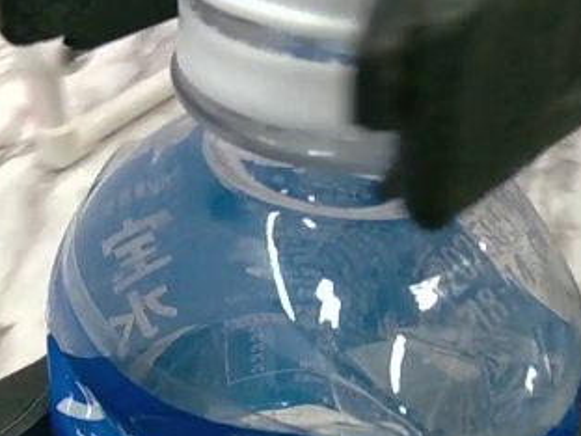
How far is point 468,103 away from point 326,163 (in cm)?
3.3

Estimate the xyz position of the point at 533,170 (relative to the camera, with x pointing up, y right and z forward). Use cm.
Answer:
(4.7, 24.0, 71.3)

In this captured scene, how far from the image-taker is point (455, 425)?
6.8 centimetres

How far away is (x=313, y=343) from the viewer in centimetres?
7.0

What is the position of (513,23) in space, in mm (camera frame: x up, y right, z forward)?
(10, 12, 39)

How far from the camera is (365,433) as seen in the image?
0.065m

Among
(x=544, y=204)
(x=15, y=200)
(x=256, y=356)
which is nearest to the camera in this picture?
(x=256, y=356)

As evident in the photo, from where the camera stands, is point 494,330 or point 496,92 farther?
point 494,330

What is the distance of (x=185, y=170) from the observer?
0.082 meters

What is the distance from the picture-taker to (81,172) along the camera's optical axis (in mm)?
636

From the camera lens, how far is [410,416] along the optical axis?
67mm

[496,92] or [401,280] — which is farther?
[401,280]

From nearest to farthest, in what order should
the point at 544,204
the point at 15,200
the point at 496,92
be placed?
1. the point at 496,92
2. the point at 15,200
3. the point at 544,204

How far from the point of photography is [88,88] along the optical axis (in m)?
0.703

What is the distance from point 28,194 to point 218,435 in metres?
0.585

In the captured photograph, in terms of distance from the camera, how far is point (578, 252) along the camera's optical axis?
0.654m

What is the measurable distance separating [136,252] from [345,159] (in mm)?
25

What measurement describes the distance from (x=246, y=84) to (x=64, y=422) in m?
0.041

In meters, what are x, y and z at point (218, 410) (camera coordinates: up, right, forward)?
(-0.018, -0.007, 0.068)

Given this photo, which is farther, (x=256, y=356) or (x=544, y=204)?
(x=544, y=204)

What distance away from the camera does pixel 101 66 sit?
0.726 metres
